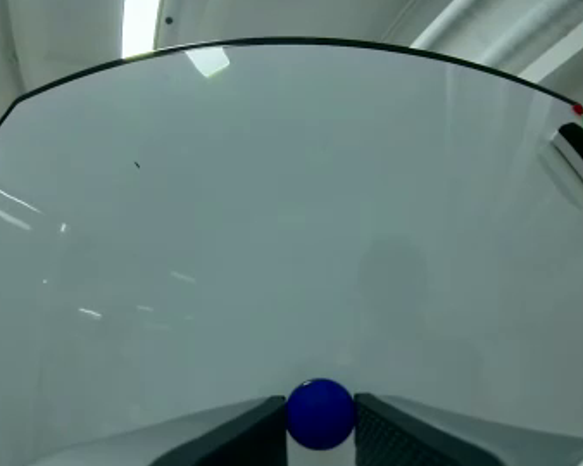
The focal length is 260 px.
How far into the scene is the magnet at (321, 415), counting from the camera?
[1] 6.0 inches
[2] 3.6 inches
[2] 3.6 inches

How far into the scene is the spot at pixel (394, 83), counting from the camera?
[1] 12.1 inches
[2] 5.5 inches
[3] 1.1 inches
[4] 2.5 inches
[1] 12.1 inches

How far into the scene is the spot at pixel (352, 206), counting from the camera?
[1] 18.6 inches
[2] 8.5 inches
[2] 8.5 inches

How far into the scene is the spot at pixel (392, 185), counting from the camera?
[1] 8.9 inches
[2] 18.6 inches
[1] 8.9 inches

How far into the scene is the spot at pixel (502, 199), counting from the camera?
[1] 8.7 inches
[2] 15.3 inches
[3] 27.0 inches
[1] 8.7 inches

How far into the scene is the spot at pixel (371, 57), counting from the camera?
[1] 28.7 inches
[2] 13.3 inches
[2] 13.3 inches

